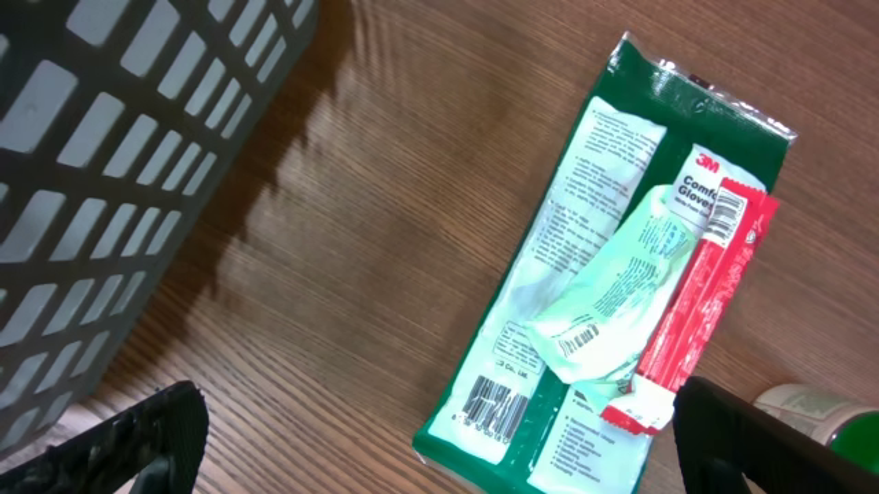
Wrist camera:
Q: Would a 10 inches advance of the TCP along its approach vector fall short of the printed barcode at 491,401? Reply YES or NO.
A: NO
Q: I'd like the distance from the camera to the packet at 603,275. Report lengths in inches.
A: 10.1 inches or so.
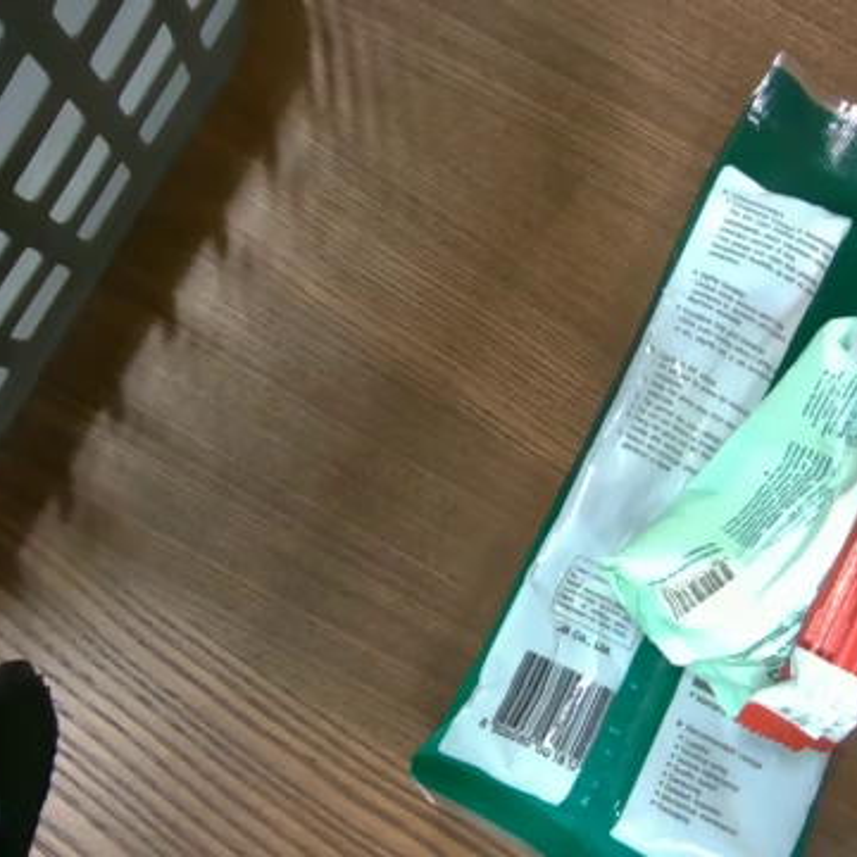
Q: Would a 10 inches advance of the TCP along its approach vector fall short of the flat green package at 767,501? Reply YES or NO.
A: NO
